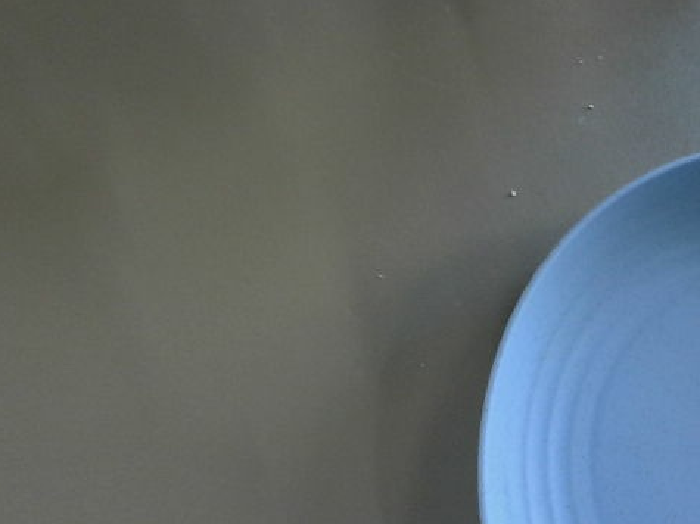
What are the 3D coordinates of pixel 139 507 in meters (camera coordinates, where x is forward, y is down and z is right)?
(0.233, 0.081, -0.070)

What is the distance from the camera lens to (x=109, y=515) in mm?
232

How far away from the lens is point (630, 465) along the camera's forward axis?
0.239m

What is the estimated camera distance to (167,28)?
265 millimetres

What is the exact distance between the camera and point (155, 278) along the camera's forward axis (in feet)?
0.811

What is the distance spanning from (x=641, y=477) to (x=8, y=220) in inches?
9.51

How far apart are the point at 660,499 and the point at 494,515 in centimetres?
6.7

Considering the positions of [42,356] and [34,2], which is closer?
[42,356]

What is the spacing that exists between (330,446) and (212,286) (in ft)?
0.230

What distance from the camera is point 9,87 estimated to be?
258mm

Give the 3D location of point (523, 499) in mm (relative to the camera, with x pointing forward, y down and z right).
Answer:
(229, 79, 58)

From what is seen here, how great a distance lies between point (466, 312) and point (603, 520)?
0.084 meters

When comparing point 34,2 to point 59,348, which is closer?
point 59,348

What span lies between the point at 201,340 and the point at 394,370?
0.226 feet

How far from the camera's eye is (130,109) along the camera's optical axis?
0.259 metres

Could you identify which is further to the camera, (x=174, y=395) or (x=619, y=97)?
(x=619, y=97)

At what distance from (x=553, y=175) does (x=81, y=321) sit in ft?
0.595

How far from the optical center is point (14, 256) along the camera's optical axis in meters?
0.247

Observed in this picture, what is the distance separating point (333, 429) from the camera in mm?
240

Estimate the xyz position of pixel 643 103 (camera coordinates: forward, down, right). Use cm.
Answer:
(26.8, -6.3, 11.7)

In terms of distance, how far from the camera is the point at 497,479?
22.1 cm
